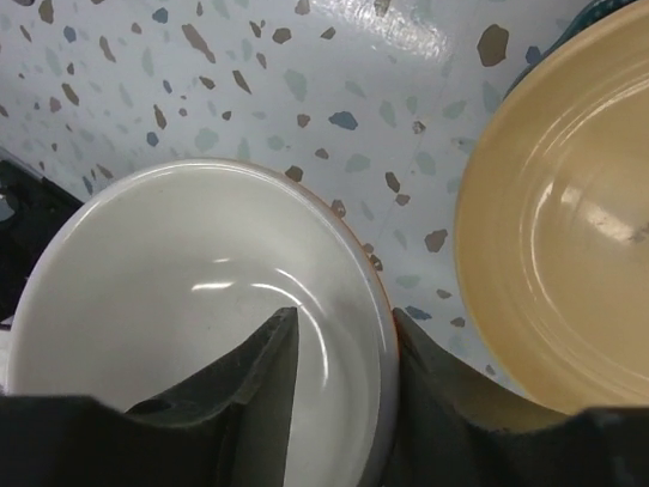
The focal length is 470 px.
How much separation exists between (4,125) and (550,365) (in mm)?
567

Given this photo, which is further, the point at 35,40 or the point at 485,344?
the point at 35,40

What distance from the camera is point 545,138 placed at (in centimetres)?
18.8

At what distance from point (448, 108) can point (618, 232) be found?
10.5 centimetres

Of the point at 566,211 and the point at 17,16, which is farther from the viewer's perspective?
the point at 17,16

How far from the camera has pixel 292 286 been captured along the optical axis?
158mm

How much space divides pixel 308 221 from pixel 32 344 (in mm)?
89

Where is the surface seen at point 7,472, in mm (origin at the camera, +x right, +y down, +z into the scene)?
(-21, 15, 31)

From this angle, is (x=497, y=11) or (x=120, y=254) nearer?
(x=120, y=254)

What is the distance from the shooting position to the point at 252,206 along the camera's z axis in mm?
140

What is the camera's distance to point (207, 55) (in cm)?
31.7

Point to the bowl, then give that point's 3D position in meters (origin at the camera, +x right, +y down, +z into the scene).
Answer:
[192, 293], at (-0.045, 0.017, 0.163)

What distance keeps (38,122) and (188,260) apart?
16.25 inches

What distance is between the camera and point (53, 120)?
0.457 m

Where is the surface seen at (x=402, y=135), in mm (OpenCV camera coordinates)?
(45, -62, 272)

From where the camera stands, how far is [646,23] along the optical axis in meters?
0.144

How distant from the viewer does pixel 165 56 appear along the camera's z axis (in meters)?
0.338

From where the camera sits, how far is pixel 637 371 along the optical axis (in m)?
0.213
